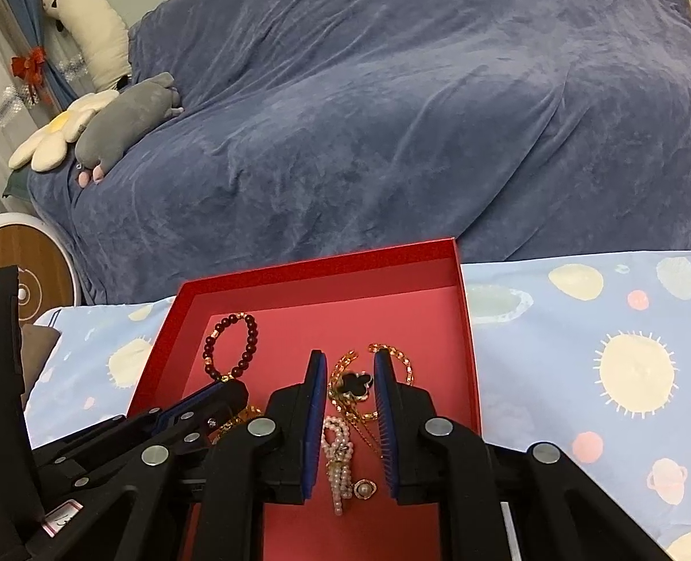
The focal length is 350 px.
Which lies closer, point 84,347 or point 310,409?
point 310,409

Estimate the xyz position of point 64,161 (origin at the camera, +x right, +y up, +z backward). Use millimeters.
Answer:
(-965, 396, -874)

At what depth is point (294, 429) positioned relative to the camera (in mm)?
82

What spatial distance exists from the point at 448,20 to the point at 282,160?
592 millimetres

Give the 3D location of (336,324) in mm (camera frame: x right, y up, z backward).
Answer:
(-7, -35, -277)

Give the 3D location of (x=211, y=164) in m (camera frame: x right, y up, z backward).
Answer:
(-0.300, 0.257, -0.720)

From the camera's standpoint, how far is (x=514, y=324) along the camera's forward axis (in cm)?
23.1

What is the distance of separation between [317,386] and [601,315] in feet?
0.733

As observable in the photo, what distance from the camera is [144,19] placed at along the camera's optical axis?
1.009 m

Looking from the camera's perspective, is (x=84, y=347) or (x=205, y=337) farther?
(x=84, y=347)

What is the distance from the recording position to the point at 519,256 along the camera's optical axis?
2.136ft

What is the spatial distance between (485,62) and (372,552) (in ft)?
2.564

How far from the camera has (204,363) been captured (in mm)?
293

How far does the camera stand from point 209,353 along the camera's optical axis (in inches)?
11.59

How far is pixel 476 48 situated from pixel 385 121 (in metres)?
0.333

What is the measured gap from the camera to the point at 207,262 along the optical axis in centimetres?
88.5

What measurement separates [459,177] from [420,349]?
46.4 cm

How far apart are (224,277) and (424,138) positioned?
463 mm

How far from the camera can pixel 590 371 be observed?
0.613 ft

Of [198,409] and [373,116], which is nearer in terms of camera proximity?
[198,409]

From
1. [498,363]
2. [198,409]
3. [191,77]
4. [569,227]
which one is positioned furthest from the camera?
[191,77]

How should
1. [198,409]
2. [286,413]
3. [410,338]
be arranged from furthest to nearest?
[410,338]
[198,409]
[286,413]

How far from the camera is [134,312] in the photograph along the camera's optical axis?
365mm
